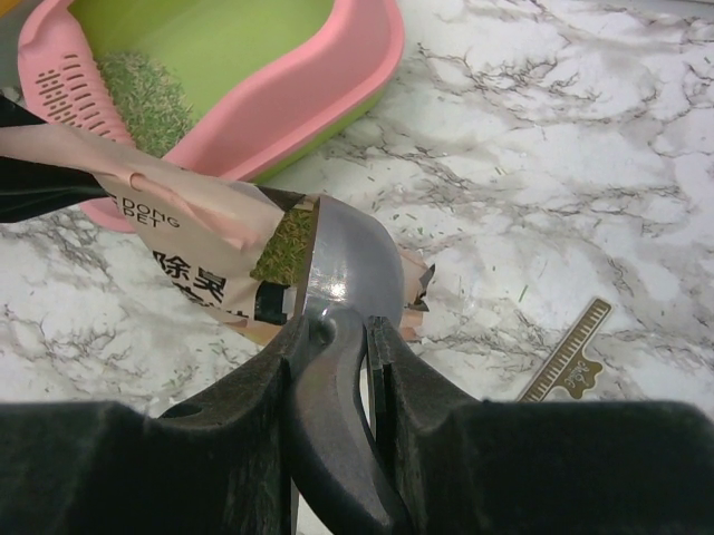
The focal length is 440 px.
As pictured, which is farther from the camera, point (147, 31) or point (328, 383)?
point (147, 31)

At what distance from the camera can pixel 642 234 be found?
0.427m

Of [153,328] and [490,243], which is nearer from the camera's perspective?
[490,243]

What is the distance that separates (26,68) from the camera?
1.427ft

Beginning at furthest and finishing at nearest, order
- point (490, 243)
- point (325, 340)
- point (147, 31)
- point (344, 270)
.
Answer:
point (147, 31) > point (490, 243) > point (344, 270) > point (325, 340)

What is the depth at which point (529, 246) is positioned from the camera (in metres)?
0.440

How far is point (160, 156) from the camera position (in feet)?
1.594

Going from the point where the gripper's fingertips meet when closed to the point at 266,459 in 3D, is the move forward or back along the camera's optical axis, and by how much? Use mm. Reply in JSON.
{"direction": "back", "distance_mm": 81}

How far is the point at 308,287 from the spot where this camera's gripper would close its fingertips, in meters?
0.016

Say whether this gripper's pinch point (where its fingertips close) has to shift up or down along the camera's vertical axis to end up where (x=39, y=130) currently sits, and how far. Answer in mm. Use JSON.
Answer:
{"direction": "up", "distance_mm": 85}

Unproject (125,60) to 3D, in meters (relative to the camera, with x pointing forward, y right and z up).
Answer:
(0.516, -0.277, 0.248)

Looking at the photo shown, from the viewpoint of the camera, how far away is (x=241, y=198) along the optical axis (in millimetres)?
222

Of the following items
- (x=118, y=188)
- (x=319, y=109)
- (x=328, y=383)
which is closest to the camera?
(x=328, y=383)

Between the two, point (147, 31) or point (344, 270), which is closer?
point (344, 270)

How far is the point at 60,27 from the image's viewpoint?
437 mm

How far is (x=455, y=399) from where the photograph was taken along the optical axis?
0.080 metres

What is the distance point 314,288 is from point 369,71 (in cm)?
30.1

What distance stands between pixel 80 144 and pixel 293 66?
0.622 ft

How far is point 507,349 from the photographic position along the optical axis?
43.1 cm

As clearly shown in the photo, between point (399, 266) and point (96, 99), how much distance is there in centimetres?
41.3

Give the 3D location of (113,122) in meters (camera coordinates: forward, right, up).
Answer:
(0.429, -0.243, 0.146)

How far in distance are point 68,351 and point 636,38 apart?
0.705 meters

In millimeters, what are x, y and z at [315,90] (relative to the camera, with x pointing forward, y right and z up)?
(373, -37, 152)

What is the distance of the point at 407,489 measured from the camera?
2.70 inches

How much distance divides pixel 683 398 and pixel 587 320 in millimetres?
111

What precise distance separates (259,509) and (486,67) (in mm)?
502

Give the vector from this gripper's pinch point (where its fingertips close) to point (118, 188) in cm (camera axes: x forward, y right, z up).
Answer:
(6.4, -11.0, 5.8)
